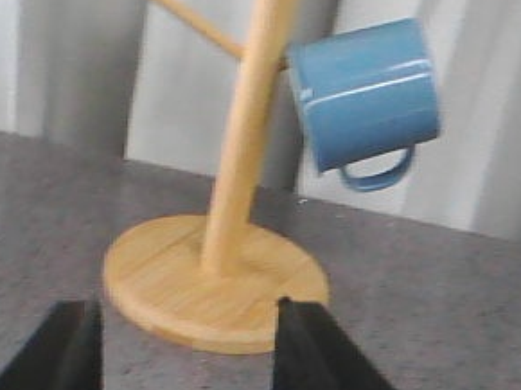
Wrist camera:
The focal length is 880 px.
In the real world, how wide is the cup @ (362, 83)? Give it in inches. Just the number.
2.7
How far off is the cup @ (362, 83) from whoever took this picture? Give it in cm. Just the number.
43.7
